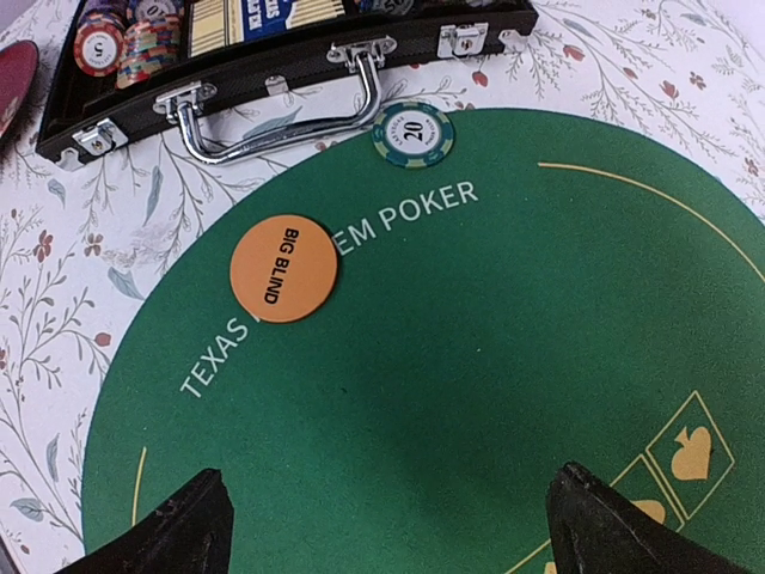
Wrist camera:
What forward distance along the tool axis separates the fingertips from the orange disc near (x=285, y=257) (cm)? 10.2 cm from the fingertips.
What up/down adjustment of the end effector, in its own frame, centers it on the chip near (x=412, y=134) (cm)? It's 7.3 cm up.
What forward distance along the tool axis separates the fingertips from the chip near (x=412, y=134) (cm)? 14.0 cm from the fingertips.
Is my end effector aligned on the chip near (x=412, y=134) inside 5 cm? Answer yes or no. No.
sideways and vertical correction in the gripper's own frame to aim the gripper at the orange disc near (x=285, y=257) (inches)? Shift 1.8 in left and 0.9 in up.
